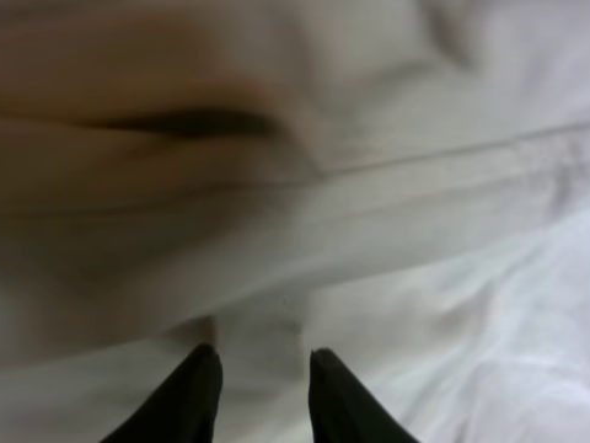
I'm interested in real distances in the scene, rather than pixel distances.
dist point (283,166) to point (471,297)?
3.5 inches
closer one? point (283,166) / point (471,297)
Point (283,166)
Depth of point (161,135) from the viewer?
4.2 inches
